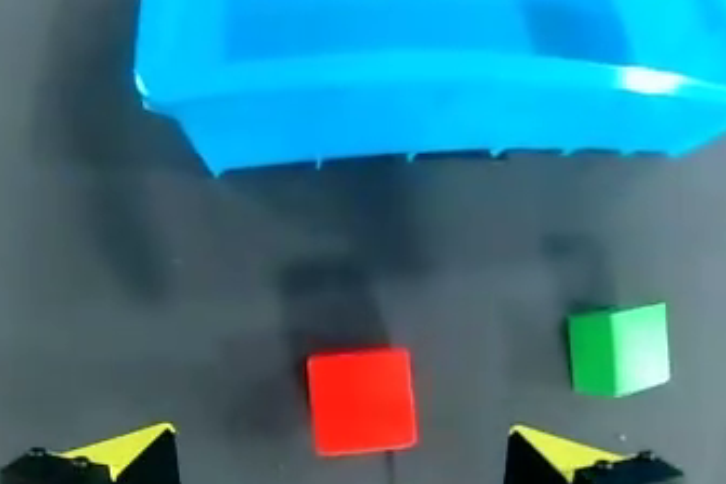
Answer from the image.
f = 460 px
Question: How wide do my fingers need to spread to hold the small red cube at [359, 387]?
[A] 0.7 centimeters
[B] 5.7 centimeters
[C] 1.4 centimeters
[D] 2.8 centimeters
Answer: D

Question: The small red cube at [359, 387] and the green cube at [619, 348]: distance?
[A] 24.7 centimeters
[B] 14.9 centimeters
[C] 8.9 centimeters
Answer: C

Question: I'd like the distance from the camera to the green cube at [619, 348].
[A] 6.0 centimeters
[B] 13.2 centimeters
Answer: B

